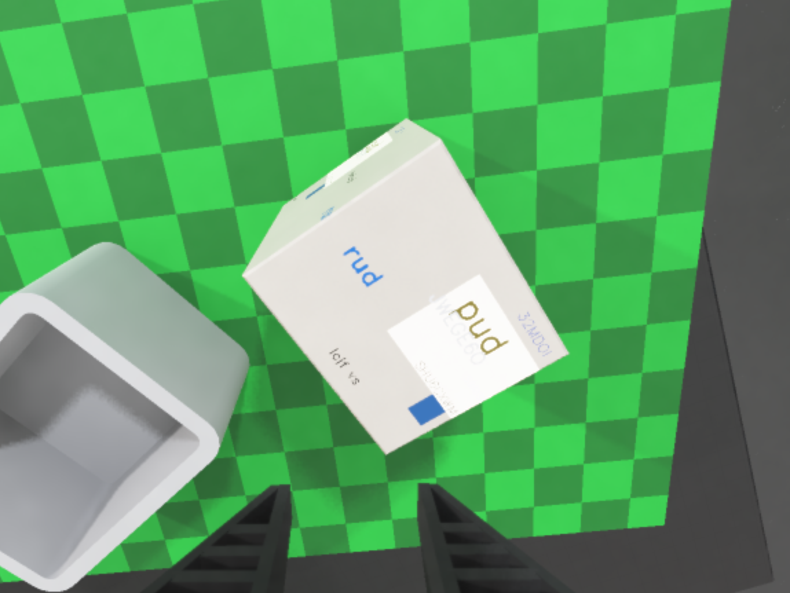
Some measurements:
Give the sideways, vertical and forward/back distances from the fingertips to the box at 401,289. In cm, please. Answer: Right 1.3cm, up 2.1cm, forward 6.2cm.
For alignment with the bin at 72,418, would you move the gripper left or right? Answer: Left.
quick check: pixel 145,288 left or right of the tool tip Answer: Left.
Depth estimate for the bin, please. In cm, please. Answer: ~27.7cm.
